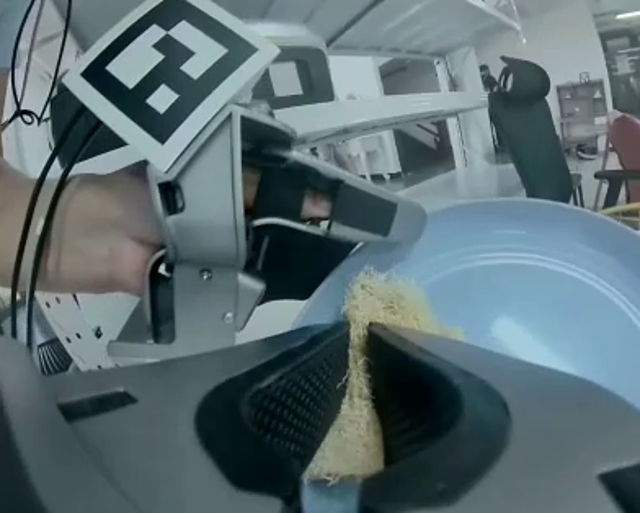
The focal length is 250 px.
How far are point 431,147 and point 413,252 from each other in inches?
171.01

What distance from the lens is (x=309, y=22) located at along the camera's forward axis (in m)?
0.65

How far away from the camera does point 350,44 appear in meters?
0.89

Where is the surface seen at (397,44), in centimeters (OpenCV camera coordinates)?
(37.4, -109.3, 94.5)

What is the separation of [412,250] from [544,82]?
107.3 centimetres

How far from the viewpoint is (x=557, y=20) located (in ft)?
5.28

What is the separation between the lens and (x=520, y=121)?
1.855 ft

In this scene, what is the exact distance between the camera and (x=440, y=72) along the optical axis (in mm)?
1262

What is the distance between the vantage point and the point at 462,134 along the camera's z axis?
1399 mm

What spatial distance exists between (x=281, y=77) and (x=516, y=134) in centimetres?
71.3

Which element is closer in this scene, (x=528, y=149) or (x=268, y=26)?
(x=268, y=26)

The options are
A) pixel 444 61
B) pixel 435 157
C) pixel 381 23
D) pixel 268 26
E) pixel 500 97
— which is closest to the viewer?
pixel 268 26

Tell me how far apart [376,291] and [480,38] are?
1.68m

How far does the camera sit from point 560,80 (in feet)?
7.03

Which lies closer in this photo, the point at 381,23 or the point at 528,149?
the point at 528,149

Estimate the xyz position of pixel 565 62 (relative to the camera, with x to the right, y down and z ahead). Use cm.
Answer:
(381.5, -289.0, 192.2)

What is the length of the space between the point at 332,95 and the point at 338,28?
566 mm

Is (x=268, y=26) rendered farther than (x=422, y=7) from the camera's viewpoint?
No

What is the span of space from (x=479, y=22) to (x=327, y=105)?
1.09 m

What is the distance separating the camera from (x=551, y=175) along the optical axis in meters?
0.61

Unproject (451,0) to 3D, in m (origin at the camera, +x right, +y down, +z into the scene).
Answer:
(0.444, -0.904, 0.507)

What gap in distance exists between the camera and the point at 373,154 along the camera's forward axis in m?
3.33

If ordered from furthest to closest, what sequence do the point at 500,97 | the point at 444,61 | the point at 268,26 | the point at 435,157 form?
the point at 435,157 > the point at 444,61 > the point at 500,97 > the point at 268,26
